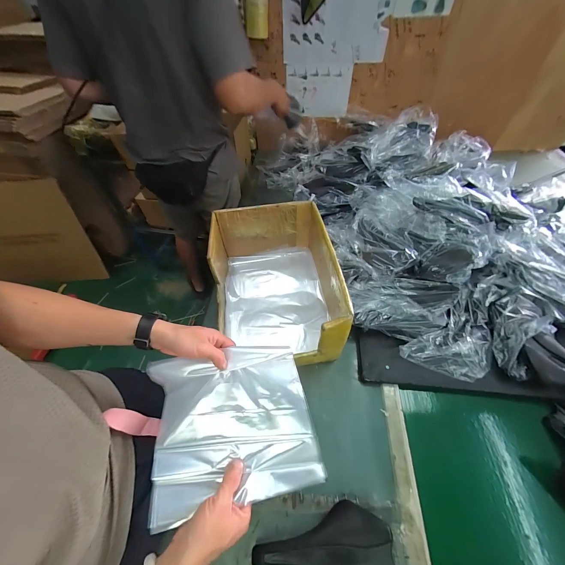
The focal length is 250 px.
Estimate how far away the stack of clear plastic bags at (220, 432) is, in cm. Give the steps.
Edges: (290, 348), (151, 532)
Physical span ≈ 37.1 cm
Span in pixels = sqrt((290 - 151)^2 + (532 - 348)^2) = 231 px
Depth = focal length * physical span / span in pixels = 250 * 37.1 / 231 = 40.2 cm
